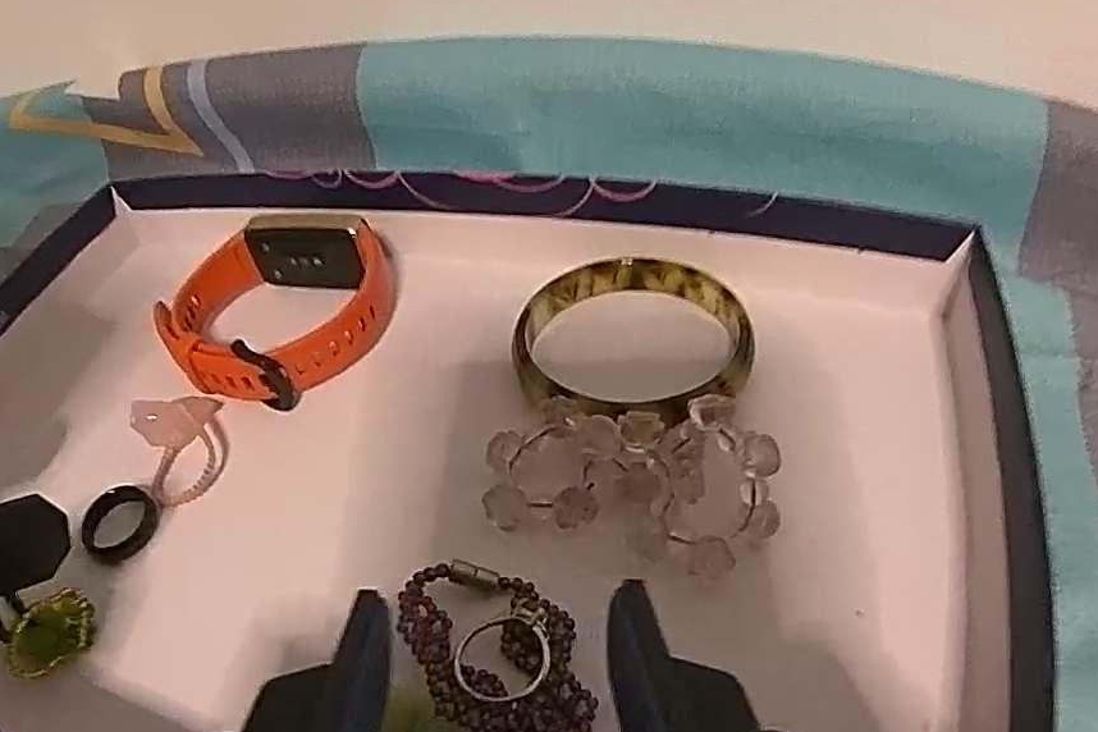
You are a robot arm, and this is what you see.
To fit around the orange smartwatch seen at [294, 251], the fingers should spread 6.7 cm.
